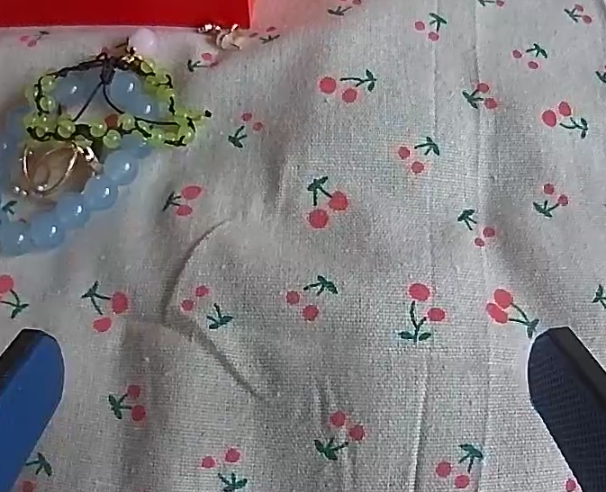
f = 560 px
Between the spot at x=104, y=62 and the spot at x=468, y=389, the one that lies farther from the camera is the spot at x=104, y=62.
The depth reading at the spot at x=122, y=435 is 13.8cm.
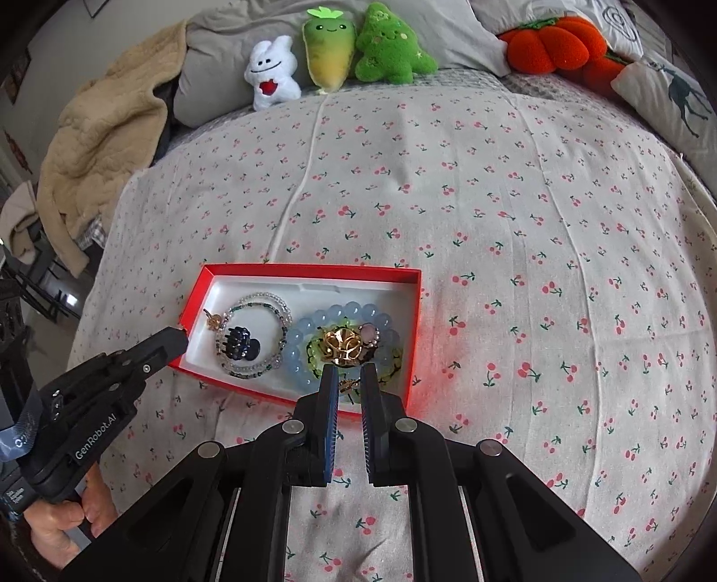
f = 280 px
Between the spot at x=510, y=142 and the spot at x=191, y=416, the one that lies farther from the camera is the spot at x=510, y=142.
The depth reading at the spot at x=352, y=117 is 32.4cm.
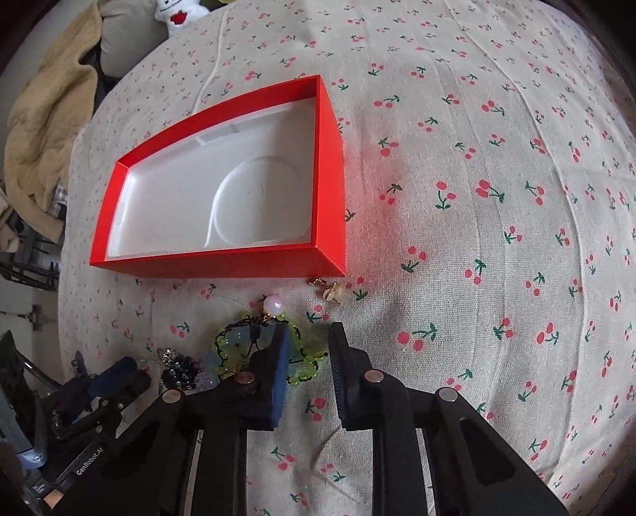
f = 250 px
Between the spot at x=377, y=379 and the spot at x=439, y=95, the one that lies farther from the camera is the spot at x=439, y=95.
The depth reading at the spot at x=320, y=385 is 11.8cm.
